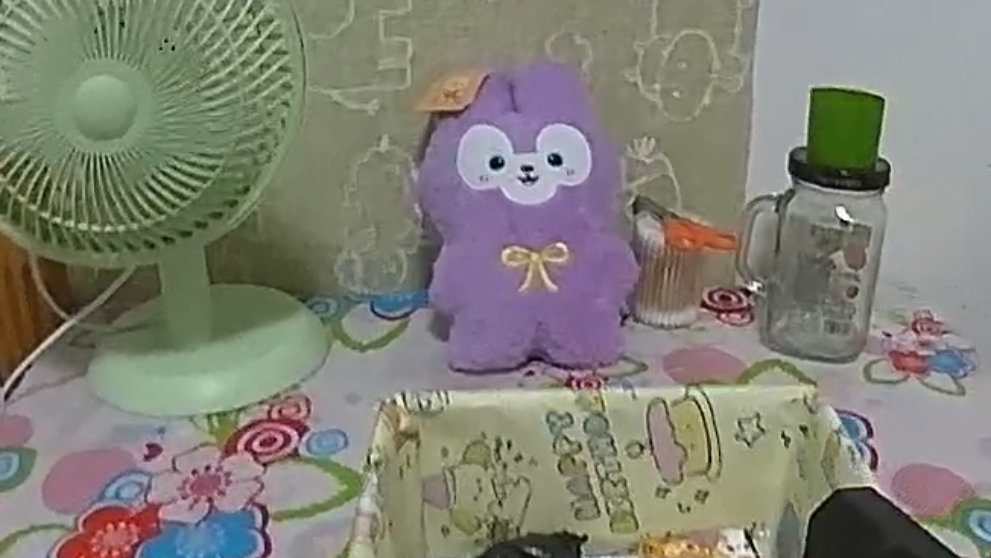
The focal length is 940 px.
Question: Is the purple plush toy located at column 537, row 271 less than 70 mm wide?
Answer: No

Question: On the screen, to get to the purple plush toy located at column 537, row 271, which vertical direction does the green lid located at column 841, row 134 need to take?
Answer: Down

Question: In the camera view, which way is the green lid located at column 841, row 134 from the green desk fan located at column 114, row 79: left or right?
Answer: Right

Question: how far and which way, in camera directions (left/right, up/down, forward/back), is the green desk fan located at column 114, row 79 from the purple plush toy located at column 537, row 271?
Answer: 211 mm to the left; 84 mm up; 182 mm back

